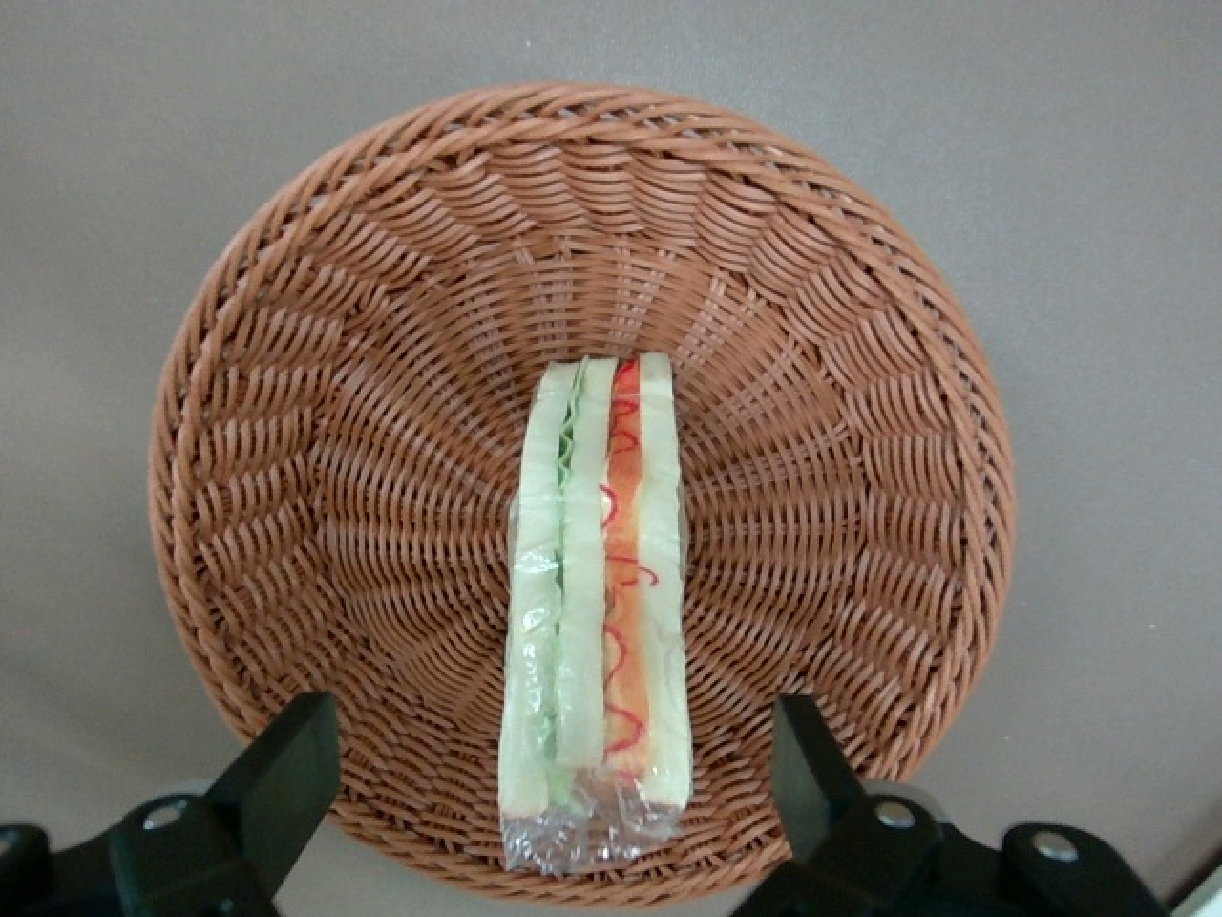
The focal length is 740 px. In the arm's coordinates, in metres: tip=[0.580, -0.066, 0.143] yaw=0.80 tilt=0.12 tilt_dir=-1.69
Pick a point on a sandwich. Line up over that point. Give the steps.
Sandwich: pixel (594, 610)
Spot straight below the gripper: (581, 637)
Gap right in the image ≈ 0.003 m
Gap up in the image ≈ 0.004 m
Image right, in the arm's axes = (cos(yaw), sin(yaw)) = (cos(0.80), sin(0.80)) = (0.697, 0.717)
Image up, in the arm's axes = (-sin(yaw), cos(yaw)) = (-0.717, 0.697)
Move = gap right · image right + gap up · image up = 0.003 · (0.697, 0.717) + 0.004 · (-0.717, 0.697) = (-0.001, 0.005) m
New position = tip + move = (0.580, -0.066) + (-0.001, 0.005) = (0.579, -0.061) m
Length of the move = √((-0.001)² + 0.005²) = 0.005 m
Lined up already (within 0.02 m)? 0.005 < 0.02, so yes
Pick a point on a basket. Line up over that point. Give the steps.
Basket: pixel (306, 497)
Spot straight below the gripper: (581, 637)
Gap right in the image ≈ -0.125 m
Gap up in the image ≈ 0.010 m
Image right, in the arm's axes = (cos(yaw), sin(yaw)) = (cos(0.80), sin(0.80)) = (0.697, 0.717)
Image up, in the arm's axes = (-sin(yaw), cos(yaw)) = (-0.717, 0.697)
Move = gap right · image right + gap up · image up = -0.125 · (0.697, 0.717) + 0.010 · (-0.717, 0.697) = (-0.094, -0.083) m
New position = tip + move = (0.580, -0.066) + (-0.094, -0.083) = (0.486, -0.149) m
Length of the move = √((-0.094)² + (-0.083)²) = 0.125 m
Lined up already (within 0.02 m)? 0.125 ≥ 0.02, so no
